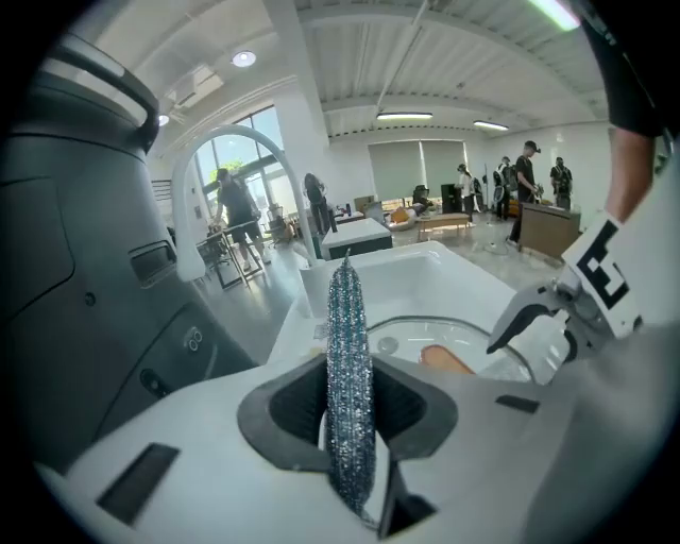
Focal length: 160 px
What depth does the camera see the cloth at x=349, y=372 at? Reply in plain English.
Roughly 0.07 m.
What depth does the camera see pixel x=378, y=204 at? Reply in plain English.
Roughly 4.08 m.
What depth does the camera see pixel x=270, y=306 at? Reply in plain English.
Roughly 1.63 m.
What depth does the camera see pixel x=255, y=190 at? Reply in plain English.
Roughly 4.22 m.
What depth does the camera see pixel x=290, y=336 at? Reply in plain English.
Roughly 0.27 m.
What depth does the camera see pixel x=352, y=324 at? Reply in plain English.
Roughly 0.09 m.
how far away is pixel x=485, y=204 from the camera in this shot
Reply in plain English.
I'd estimate 3.82 m.
